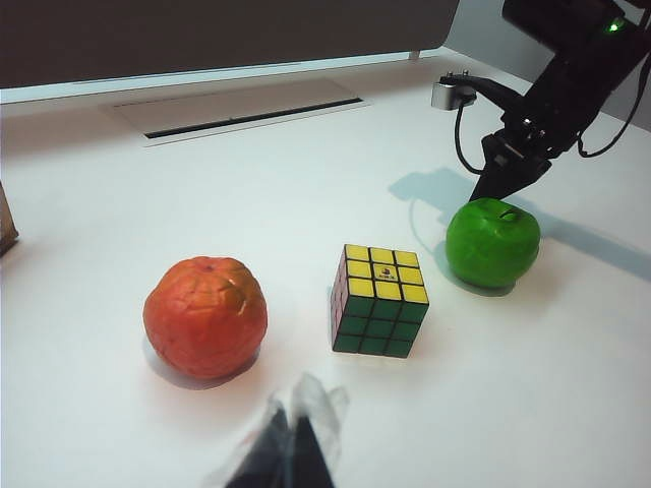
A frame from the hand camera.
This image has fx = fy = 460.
Question: From the tips of the fingers, how far is it to the fruit at (204, 314) in mm? Roughly is fine. Leave out the unit.
Answer: 178

Question: You're trying to reach the cube. Move left or right?
Answer: right

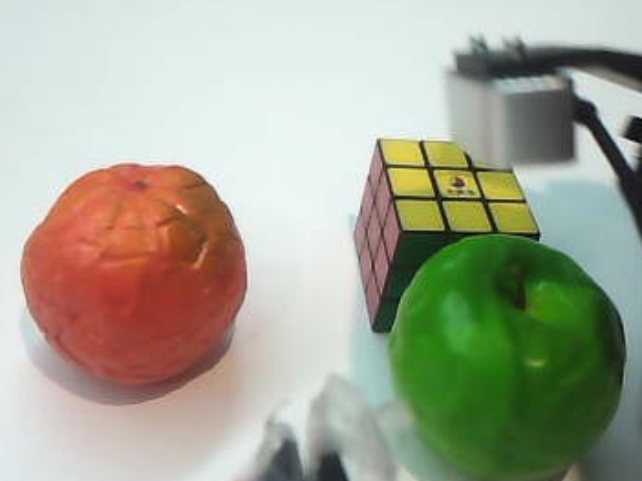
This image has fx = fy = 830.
Question: From the tips of the fingers, how far is it to the fruit at (132, 266) in mm? Roughly is fine. Leave out the unit.
Answer: 179

Question: You're trying to reach the cube. Move left or right?
Answer: right

